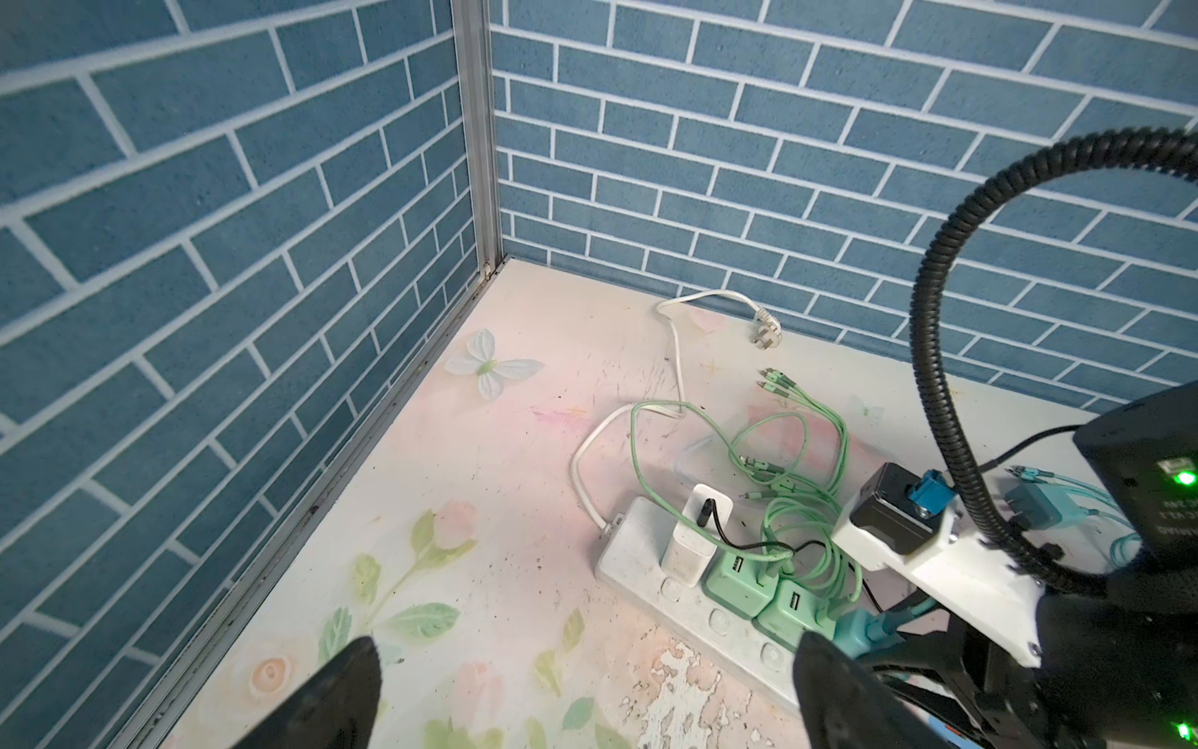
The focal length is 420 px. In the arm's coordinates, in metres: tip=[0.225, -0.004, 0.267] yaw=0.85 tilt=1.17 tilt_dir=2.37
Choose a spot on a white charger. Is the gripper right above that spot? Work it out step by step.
White charger: at (684, 561)
Spot straight below the gripper: (534, 747)
Offset right in the picture ~ 0.107 m
Offset up in the picture ~ 0.103 m
Picture right, in the arm's axes = (cos(yaw), sin(yaw)) = (cos(0.85), sin(0.85)) = (0.660, 0.751)
Picture up, in the arm's axes = (-sin(yaw), cos(yaw)) = (-0.751, 0.660)
Move = offset right * picture right + offset up * picture up = 0.107 * (0.660, 0.751) + 0.103 * (-0.751, 0.660) = (-0.007, 0.148) m
Goal = tip + move = (0.225, -0.004) + (-0.007, 0.148) = (0.218, 0.144) m
Distance to move = sqrt((-0.007)**2 + 0.148**2) = 0.148 m
Lined up (within 0.02 m)? 0.148 >= 0.02, so no
